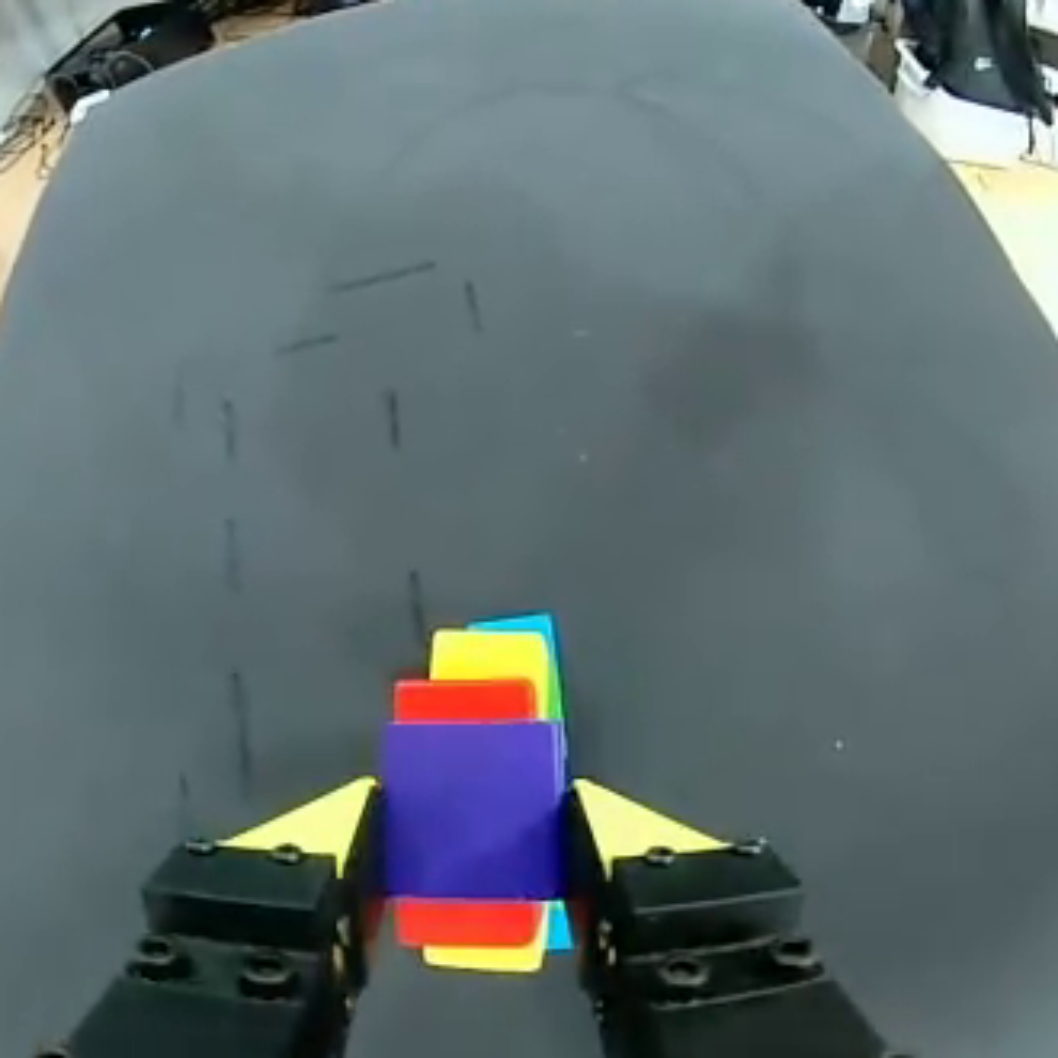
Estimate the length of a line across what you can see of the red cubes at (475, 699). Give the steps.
True size ≈ 3.2 cm
Endpoints: (392, 702), (533, 698)
Size in the image = √((533 - 392)² + (702 - 698)²) = 141 px
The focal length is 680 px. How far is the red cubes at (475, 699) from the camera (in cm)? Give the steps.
Distance = focal length · true size / size in the image = 680 · 3.2 / 141 = 15.4 cm
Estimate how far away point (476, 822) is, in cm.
10.8
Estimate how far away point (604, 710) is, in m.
0.253
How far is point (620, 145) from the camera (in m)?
0.356
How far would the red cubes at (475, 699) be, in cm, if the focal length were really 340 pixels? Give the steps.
Distance = focal length · true size / size in the image = 340 · 3.2 / 141 = 7.7 cm
